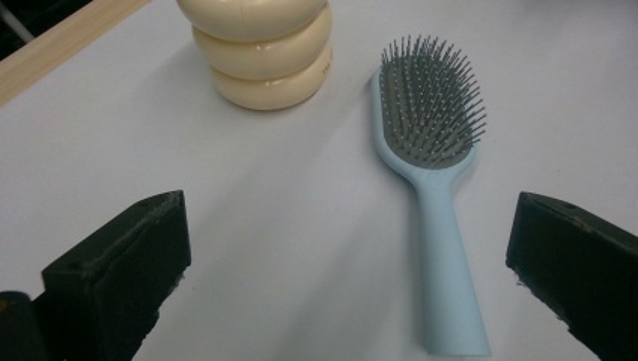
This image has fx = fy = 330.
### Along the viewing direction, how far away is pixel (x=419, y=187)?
214 mm

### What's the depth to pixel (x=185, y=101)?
280 mm

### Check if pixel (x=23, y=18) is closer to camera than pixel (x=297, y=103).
no

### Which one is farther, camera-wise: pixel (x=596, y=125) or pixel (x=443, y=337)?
pixel (x=596, y=125)

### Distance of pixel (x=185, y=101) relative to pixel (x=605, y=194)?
326 mm

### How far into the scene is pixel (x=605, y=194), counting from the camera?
223 mm

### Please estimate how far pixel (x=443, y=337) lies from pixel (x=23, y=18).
2095 mm

